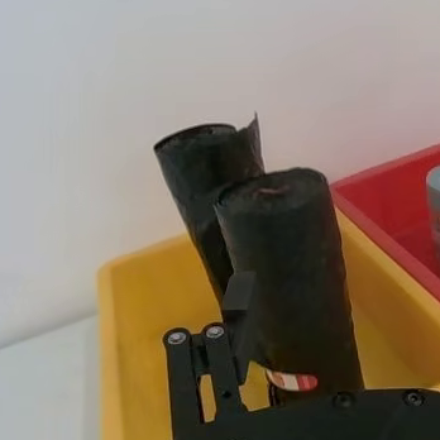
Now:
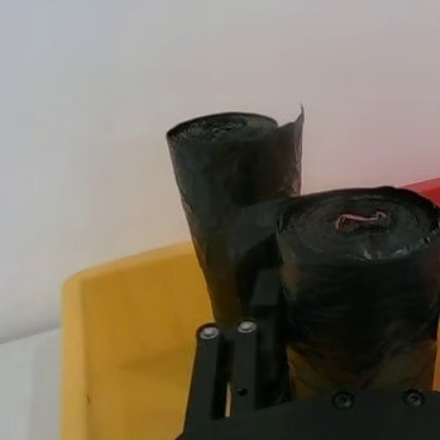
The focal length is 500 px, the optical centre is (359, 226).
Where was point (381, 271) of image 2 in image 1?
[277, 221]
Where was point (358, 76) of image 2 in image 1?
[319, 79]
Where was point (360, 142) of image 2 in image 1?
[331, 134]
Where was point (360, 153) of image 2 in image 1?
[332, 144]
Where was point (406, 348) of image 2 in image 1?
[310, 274]
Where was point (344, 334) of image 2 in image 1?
[264, 267]
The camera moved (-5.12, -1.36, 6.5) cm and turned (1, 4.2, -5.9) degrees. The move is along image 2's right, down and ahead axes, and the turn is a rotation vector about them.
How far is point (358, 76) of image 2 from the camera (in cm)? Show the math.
In image 1: (319, 79)
Lens distortion: small
With the camera's turn undone = (319, 79) rotated by (-1, -4.2, 5.9) degrees = (297, 82)
Disparity in x = 297 - 358 = -61 px
Pixels from centre = 297 - 359 = -62 px
Depth = (focal length × move right - pixels from centre × move ahead) / disparity = (500 × (-5.12) - (-62) × 6.5) / (-61) = (-2560 - (-403)) / (-61) = -2157 / (-61) = 35.4 cm
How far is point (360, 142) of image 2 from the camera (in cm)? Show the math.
In image 1: (331, 134)
Lens distortion: small
With the camera's turn undone = (331, 134) rotated by (-1, -4.2, 5.9) degrees = (303, 138)
Disparity in x = 303 - 360 = -57 px
Pixels from centre = 303 - 359 = -56 px
Depth = (focal length × move right - pixels from centre × move ahead) / disparity = (500 × (-5.12) - (-56) × 6.5) / (-57) = (-2560 - (-364)) / (-57) = -2196 / (-57) = 38.5 cm
